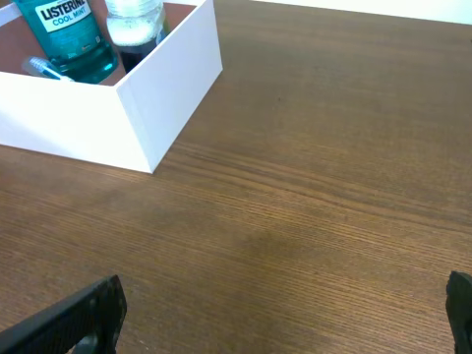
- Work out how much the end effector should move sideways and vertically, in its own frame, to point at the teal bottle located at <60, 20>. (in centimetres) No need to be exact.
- 23cm left, then 8cm up
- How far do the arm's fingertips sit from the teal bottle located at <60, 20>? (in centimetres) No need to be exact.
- 38cm
